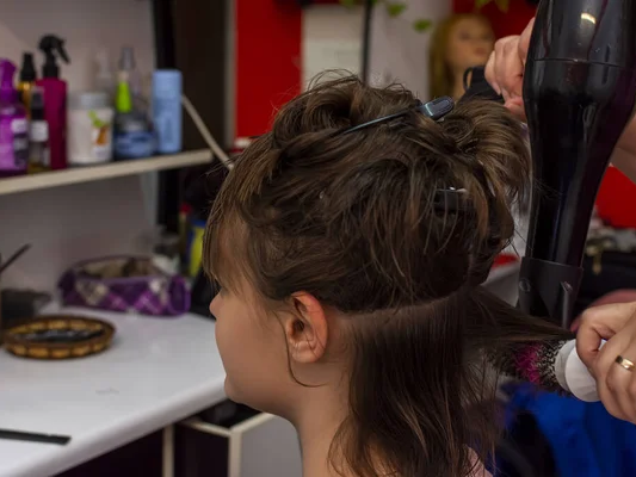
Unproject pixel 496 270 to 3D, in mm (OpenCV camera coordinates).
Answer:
(491, 87, 2546)

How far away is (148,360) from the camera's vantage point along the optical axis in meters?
1.71

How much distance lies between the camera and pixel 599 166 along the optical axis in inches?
35.6

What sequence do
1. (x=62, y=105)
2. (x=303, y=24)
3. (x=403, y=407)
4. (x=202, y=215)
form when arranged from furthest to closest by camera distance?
(x=303, y=24) > (x=202, y=215) > (x=62, y=105) > (x=403, y=407)

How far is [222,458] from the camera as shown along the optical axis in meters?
1.65

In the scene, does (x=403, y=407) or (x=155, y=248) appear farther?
(x=155, y=248)

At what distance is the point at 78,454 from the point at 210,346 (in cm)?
51

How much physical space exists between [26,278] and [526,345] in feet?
4.41

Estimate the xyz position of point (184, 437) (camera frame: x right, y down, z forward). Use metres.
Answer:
(-0.24, 0.35, 1.64)

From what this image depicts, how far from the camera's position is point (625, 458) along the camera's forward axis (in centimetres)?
108

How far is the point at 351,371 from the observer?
975mm

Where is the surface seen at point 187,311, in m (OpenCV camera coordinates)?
(-0.29, 0.16, 2.03)

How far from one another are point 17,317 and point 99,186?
0.41 meters

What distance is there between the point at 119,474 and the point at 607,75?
131cm

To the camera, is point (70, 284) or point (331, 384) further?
point (70, 284)

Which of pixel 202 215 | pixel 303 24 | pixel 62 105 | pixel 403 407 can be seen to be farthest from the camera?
pixel 303 24

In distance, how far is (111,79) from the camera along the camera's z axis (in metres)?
2.00

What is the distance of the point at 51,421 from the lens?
1397 millimetres

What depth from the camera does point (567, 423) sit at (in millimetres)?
1132

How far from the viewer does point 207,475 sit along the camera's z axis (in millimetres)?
1677

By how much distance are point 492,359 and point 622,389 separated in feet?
0.91

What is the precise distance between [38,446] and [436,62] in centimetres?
201

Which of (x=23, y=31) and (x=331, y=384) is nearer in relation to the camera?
(x=331, y=384)
